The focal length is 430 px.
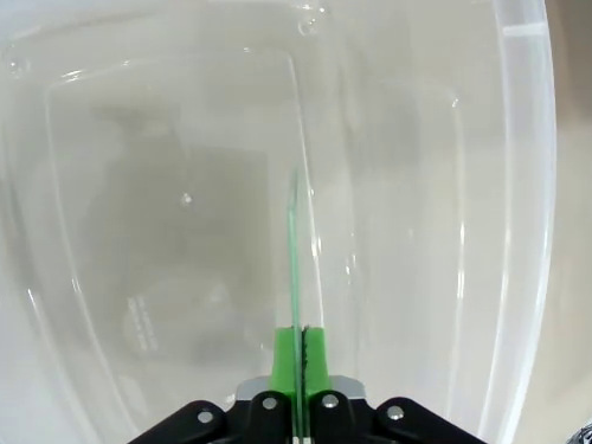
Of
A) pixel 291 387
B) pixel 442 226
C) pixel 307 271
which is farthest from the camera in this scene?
pixel 442 226

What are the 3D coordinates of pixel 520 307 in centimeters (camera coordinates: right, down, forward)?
(17.3, 6.6, 29.5)

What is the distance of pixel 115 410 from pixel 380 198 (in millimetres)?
183

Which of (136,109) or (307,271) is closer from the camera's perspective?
(136,109)

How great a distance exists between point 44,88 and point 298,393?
154 millimetres

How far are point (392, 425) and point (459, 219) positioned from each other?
0.175m

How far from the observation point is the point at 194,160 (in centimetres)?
18.4

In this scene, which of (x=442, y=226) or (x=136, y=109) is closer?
(x=136, y=109)

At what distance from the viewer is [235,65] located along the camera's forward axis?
0.179 metres

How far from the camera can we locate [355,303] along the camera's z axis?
232 mm

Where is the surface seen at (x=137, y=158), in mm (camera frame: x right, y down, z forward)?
(-69, -28, 175)

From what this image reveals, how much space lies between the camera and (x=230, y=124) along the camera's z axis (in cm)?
18.6

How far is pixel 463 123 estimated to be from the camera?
230 mm

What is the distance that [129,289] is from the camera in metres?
0.189

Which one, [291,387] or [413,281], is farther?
[413,281]

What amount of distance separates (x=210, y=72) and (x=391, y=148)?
10.0cm

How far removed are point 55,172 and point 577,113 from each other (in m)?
0.342

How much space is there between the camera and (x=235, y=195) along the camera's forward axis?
19.5cm

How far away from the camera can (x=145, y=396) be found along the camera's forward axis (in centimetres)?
20.5

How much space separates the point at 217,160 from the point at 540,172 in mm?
221

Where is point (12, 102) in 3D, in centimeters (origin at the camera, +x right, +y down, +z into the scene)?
(-11.9, -5.0, 14.7)

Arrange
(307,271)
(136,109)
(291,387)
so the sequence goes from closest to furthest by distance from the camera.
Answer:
(291,387)
(136,109)
(307,271)

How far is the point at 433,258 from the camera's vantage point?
24.7cm
